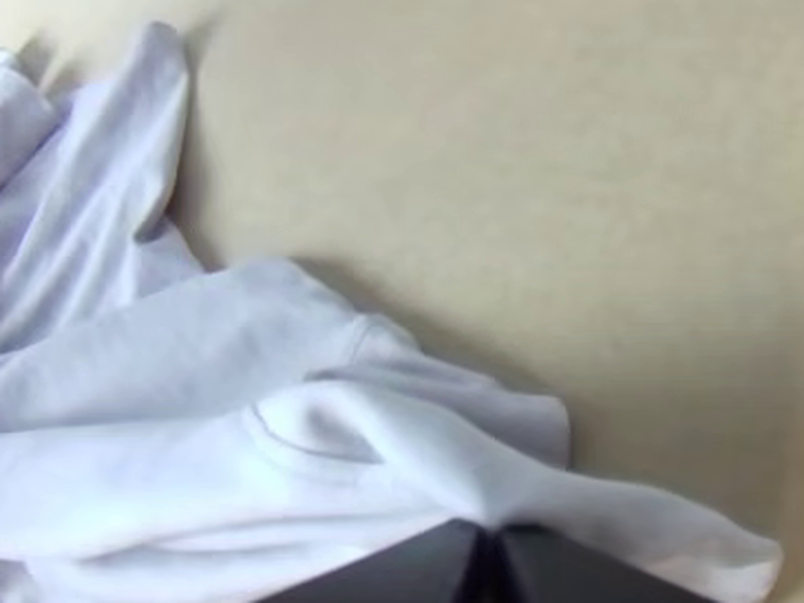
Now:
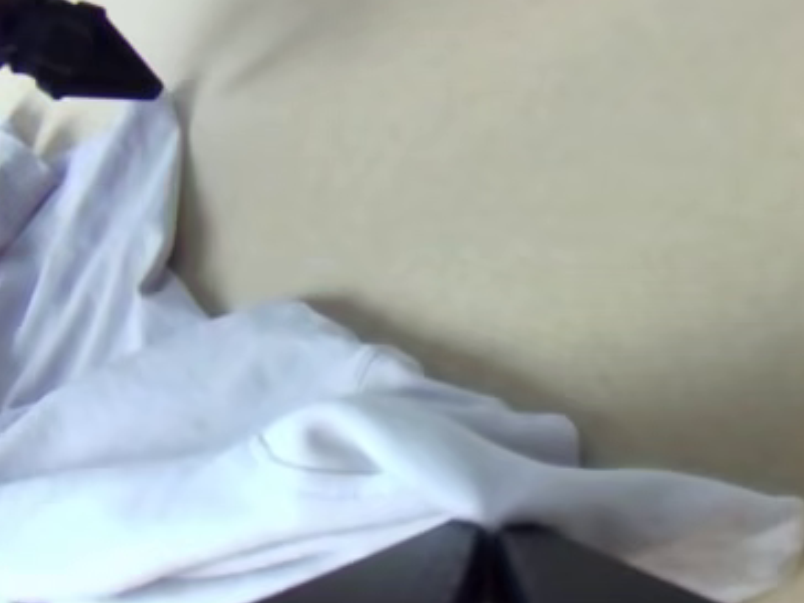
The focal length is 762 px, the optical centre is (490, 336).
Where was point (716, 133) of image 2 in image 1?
[739, 105]
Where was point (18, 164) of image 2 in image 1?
[22, 101]
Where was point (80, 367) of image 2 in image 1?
[68, 315]
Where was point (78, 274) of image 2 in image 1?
[74, 217]
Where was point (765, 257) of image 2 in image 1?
[783, 233]
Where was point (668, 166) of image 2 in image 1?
[688, 135]
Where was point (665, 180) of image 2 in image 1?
[685, 148]
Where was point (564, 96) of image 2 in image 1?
[585, 58]
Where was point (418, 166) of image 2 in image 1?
[432, 120]
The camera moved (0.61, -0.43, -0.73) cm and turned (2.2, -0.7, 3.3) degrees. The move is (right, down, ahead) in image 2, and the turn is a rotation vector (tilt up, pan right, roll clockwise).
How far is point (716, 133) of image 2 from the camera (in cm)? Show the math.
In image 1: (739, 105)
Lens distortion: too large to triangulate
Depth ≈ 29.6 cm
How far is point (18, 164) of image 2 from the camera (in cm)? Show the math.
In image 1: (22, 101)
Lens distortion: too large to triangulate
Depth ≈ 38.7 cm
